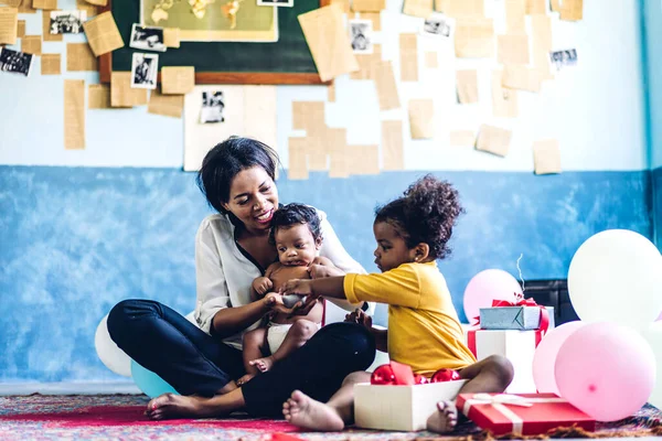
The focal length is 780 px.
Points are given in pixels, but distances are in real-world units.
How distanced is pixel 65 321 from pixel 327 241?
4.52 feet

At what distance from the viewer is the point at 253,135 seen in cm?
296

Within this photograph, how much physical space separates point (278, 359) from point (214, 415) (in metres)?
0.18

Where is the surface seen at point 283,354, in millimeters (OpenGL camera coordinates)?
(-108, -301, -1752)

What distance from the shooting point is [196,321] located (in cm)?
194

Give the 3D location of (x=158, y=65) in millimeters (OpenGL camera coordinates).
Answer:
(-650, 584, -2938)

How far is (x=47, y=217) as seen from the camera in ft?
9.52

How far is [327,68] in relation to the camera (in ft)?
9.79

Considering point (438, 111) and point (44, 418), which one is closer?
point (44, 418)

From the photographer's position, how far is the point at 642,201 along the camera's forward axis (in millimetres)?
3088

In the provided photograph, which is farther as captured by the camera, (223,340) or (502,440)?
(223,340)

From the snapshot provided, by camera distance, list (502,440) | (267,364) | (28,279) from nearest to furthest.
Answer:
(502,440) < (267,364) < (28,279)

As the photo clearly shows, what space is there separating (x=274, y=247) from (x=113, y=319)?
0.43 m

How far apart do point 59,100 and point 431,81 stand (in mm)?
1422

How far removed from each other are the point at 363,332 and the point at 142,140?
156cm

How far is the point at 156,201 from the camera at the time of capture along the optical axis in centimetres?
293

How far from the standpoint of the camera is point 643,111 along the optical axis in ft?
10.3

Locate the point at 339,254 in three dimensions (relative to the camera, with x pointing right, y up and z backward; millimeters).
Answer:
(21, -84, -1958)

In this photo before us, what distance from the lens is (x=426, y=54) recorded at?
305 centimetres

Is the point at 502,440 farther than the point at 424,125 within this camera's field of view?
No

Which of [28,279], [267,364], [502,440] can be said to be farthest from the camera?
[28,279]

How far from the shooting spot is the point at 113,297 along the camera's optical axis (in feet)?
9.52

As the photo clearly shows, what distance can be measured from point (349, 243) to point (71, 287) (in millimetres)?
1050
